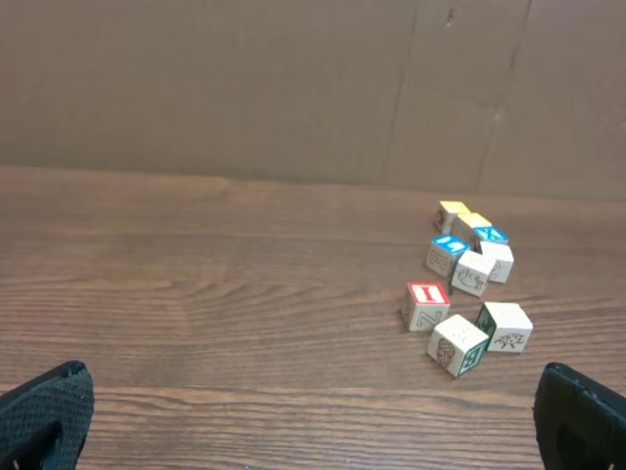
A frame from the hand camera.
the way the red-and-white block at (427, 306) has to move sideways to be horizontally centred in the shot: left.
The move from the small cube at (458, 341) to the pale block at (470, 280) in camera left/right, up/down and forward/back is 0.05 meters right, 0.04 meters up and 0.10 meters forward.
